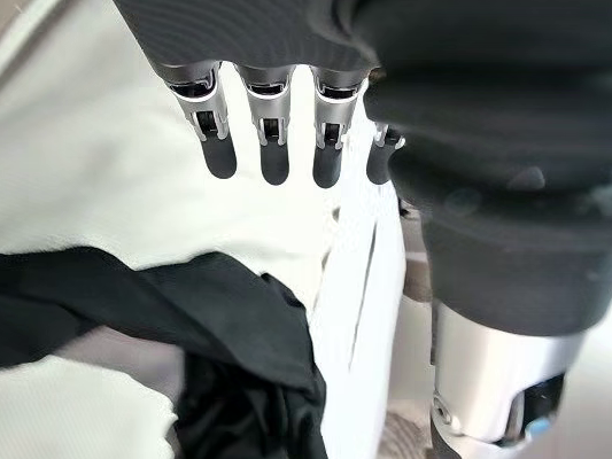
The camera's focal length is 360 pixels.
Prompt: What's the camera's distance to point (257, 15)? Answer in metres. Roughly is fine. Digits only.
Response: 0.07

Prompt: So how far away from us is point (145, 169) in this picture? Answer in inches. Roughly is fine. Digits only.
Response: 13

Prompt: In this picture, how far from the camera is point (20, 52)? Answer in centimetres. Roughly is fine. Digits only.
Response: 36

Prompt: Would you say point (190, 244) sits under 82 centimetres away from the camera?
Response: Yes.

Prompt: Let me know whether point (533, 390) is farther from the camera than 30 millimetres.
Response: Yes.

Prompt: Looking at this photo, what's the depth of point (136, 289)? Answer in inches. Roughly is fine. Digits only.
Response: 11

